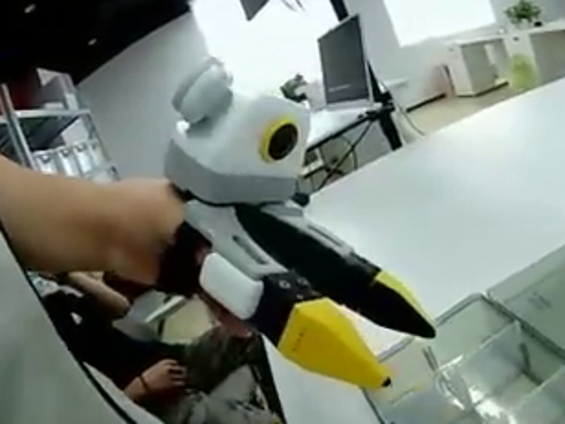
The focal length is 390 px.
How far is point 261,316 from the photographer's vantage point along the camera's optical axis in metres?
0.155

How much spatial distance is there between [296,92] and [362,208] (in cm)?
253.7

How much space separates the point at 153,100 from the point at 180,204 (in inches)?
168.21

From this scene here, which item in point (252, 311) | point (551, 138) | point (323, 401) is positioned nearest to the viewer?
point (252, 311)

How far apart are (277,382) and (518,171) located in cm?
45.2

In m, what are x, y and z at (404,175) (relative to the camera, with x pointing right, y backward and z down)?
(0.230, -0.715, -0.073)

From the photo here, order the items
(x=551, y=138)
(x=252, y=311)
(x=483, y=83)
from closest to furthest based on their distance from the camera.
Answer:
(x=252, y=311) → (x=551, y=138) → (x=483, y=83)

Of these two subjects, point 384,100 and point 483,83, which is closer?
point 384,100

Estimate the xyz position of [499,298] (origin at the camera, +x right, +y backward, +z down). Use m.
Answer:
(0.169, -0.263, 0.067)

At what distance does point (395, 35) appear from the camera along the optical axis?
4.163 meters

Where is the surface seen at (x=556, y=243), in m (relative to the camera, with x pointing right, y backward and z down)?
(0.277, -0.323, 0.026)

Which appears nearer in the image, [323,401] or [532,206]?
[323,401]

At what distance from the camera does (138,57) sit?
3.931m

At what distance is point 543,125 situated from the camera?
0.622 metres

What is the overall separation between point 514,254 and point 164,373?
895 mm

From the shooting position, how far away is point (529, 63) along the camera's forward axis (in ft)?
10.212

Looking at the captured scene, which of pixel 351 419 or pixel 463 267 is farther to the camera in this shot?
pixel 463 267

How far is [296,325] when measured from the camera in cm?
14.5

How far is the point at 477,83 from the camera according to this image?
3.974m

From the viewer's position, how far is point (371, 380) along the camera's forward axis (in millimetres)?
132

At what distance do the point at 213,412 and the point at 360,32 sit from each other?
960 millimetres

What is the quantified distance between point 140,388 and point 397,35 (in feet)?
14.608

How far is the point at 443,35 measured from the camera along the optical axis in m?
4.149
